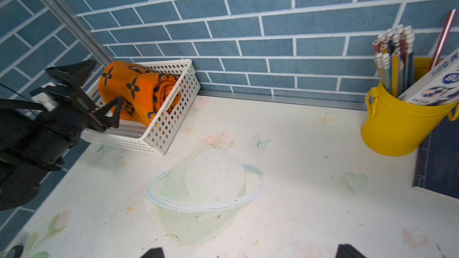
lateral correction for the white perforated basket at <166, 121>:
Left.
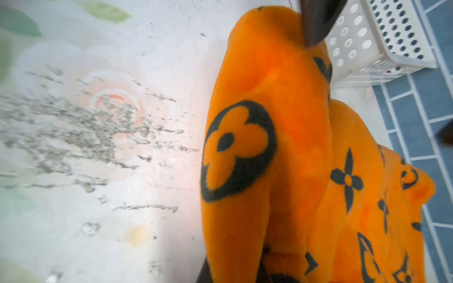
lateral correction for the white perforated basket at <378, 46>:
Right.
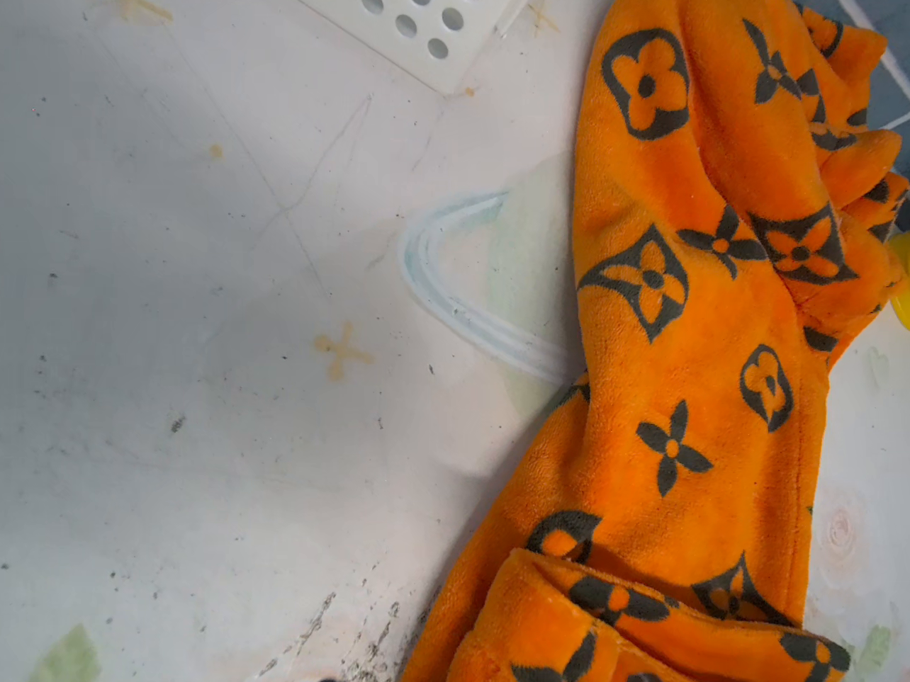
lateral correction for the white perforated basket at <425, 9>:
Left.
